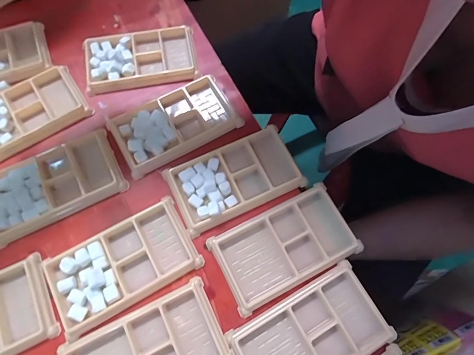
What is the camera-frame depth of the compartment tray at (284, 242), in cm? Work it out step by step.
Opposite edges: (226, 280), (345, 221)
Physical size parallel to the image plane ≈ 13.3 cm
Size in pixels = sqrt((345 - 226)^2 + (280 - 221)^2) = 133 px
Focal length ≈ 300 px
Depth = focal length * physical size / size in pixels = 300 * 13.3 / 133 = 30.0 cm
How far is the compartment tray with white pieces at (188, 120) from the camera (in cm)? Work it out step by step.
Opposite edges: (120, 150), (226, 96)
Physical size parallel to the image plane ≈ 13.5 cm
Size in pixels = sqrt((226 - 120)^2 + (150 - 96)^2) = 119 px
Depth = focal length * physical size / size in pixels = 300 * 13.5 / 119 = 34.0 cm
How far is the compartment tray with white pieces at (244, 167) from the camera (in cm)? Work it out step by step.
Opposite edges: (176, 203), (287, 149)
Physical size parallel to the image plane ≈ 13.2 cm
Size in pixels = sqrt((287 - 176)^2 + (203 - 149)^2) = 123 px
Depth = focal length * physical size / size in pixels = 300 * 13.2 / 123 = 32.2 cm
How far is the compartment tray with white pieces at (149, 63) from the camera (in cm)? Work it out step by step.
Opposite edges: (85, 68), (194, 49)
Physical size parallel to the image plane ≈ 13.5 cm
Size in pixels = sqrt((194 - 85)^2 + (68 - 49)^2) = 111 px
Depth = focal length * physical size / size in pixels = 300 * 13.5 / 111 = 36.5 cm
